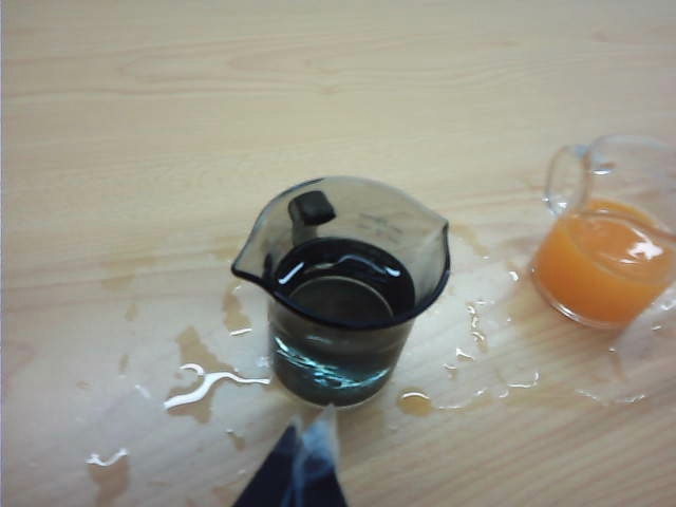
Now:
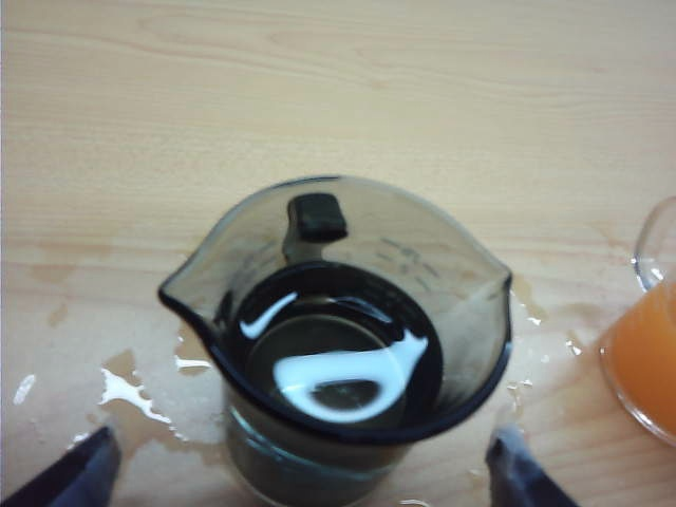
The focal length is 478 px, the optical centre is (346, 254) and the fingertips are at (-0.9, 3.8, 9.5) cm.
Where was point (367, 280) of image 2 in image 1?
[353, 245]
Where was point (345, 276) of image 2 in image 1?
[338, 245]
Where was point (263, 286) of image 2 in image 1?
[285, 260]
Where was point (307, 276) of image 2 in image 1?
[312, 250]
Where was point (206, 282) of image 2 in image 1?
[255, 259]
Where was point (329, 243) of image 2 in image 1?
[322, 225]
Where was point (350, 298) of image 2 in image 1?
[343, 260]
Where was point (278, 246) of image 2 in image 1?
[290, 232]
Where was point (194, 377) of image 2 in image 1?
[242, 337]
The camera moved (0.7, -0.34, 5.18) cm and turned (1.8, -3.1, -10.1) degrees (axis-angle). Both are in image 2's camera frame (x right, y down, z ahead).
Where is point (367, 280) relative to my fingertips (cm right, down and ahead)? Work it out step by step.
Match in image 1: (353, 245)
Lens distortion: small, but the point shifts too little to triangulate reliably
Depth ≈ 12.2 cm
Right of the camera = (x - centre x) · depth / focal length = (367 - 346) · 12.2 / 478 = 0.5 cm
Down from the camera = (y - centre y) · depth / focal length = (280 - 254) · 12.2 / 478 = 0.7 cm
From the fingertips = (right, down, depth) - fingertips = (0.5, 0.7, 12.2) - (-0.9, 3.8, 9.5) = (1.4, -3.1, 2.7) cm
Would closing now pinch that exact spot? no
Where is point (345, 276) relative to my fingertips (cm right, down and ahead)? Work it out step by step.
Match in image 1: (338, 245)
Lens distortion: small
Corrected for the turn = (338, 245) rotated by (-1.8, 3.1, 10.1) degrees = (364, 261)
Shift in x = 364 - 345 = 19 px
Pixels from centre = 364 - 346 = 18 px
Depth = (focal length · move right - pixels from centre · move ahead) / shift = (478 · 0.7 - 18 · 5.18) / 19 = (334.6 - 93.24) / 19 = 241.36 / 19 = 12.7 cm
Right of the camera = (x - centre x) · depth / focal length = (345 - 346) · 12.7 / 478 = 0.0 cm
Down from the camera = (y - centre y) · depth / focal length = (276 - 254) · 12.7 / 478 = 0.6 cm
From the fingertips = (right, down, depth) - fingertips = (0.0, 0.6, 12.7) - (-0.9, 3.8, 9.5) = (0.9, -3.2, 3.2) cm
Would closing now pinch that exact spot? no
